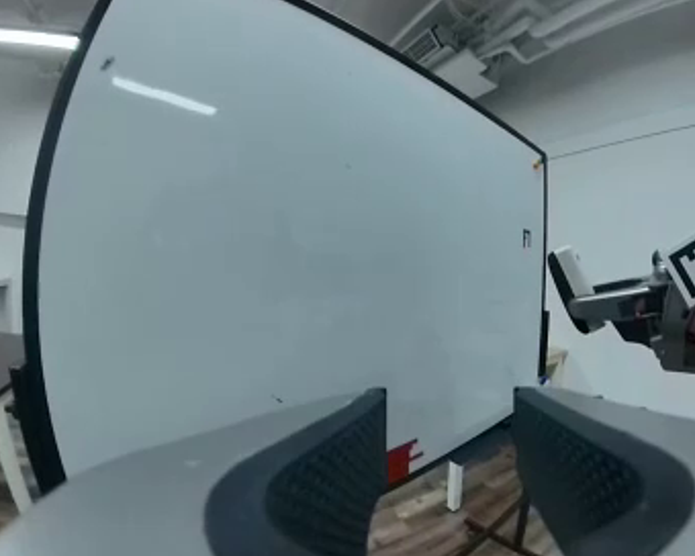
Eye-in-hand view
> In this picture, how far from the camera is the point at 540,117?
186.0 cm
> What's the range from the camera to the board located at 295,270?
48.3 cm
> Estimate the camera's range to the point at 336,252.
51.7 cm
